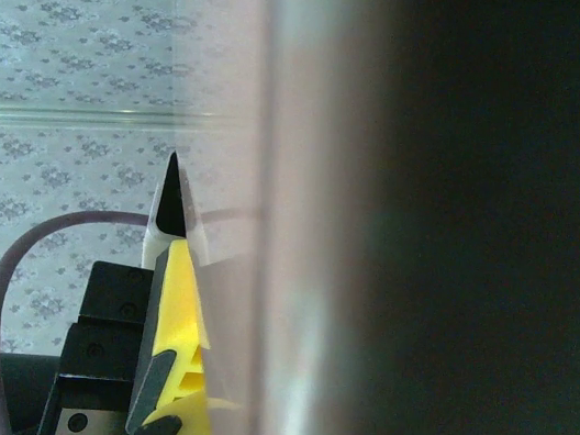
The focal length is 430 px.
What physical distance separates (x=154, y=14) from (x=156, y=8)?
14 millimetres

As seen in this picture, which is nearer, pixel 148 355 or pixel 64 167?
pixel 148 355

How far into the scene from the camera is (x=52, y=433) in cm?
14.8

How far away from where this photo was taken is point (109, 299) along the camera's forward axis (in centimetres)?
16.5

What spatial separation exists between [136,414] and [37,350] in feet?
2.335

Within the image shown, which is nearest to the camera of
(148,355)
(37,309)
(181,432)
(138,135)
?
(181,432)

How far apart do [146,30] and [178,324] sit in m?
0.652

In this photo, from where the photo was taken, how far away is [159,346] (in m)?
0.112

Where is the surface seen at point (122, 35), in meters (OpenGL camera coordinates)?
(-0.258, 0.281, -0.661)

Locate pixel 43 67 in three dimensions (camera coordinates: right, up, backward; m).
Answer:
(-0.407, 0.249, -0.714)

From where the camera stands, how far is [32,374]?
8.06 inches

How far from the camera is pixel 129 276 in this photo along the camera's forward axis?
17.4cm

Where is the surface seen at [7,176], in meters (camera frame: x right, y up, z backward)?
(-0.506, 0.074, -0.782)

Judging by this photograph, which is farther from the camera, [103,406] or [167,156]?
[167,156]

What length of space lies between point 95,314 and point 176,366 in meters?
0.061

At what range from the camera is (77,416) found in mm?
148

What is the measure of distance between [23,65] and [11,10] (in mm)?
127

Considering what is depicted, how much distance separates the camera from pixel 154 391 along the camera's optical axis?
0.393ft

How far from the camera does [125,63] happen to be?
2.367 feet

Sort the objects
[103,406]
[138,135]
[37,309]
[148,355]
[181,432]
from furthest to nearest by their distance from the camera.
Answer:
[138,135]
[37,309]
[103,406]
[148,355]
[181,432]

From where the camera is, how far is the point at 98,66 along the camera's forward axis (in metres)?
0.725

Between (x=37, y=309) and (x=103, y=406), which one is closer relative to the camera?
(x=103, y=406)

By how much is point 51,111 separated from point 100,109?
87mm
